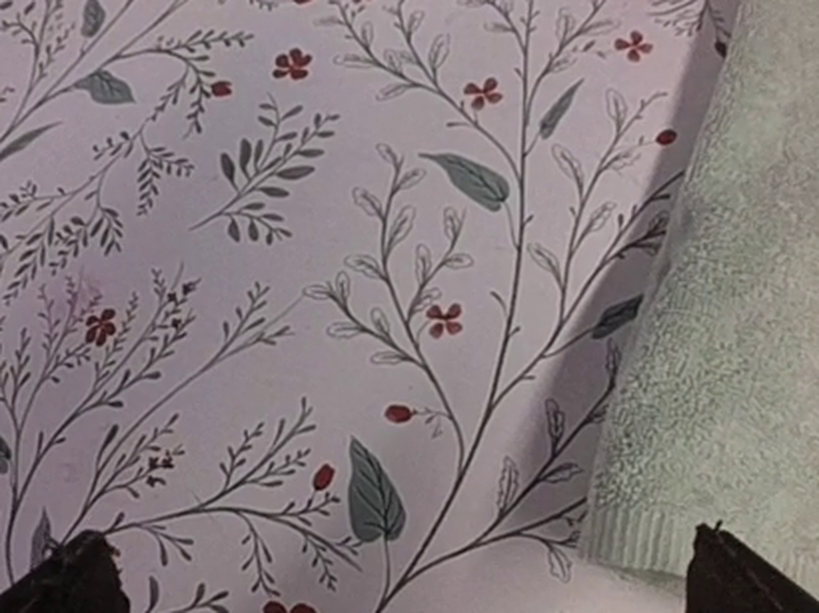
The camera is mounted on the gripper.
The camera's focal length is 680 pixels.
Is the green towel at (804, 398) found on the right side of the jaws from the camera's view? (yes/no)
Yes
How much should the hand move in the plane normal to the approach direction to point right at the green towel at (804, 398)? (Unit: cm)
10.8 centimetres to the right and 2.1 centimetres down
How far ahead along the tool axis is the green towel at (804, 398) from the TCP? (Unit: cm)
6.2 centimetres
